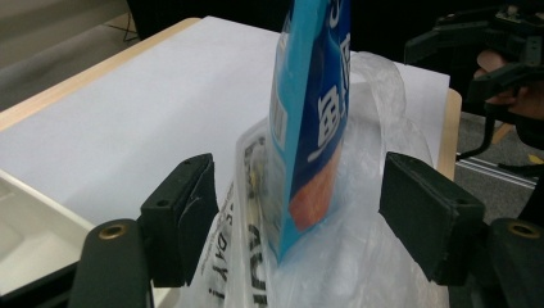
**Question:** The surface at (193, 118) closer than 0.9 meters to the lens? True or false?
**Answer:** true

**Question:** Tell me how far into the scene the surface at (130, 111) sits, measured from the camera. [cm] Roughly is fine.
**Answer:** 39 centimeters

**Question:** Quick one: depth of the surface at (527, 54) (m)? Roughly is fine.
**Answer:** 0.23 meters

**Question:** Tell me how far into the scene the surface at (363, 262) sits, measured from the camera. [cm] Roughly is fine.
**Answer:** 26 centimeters

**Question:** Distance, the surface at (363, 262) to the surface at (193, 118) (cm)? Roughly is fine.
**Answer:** 27 centimeters

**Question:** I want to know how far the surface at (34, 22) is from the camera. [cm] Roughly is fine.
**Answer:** 128 centimeters

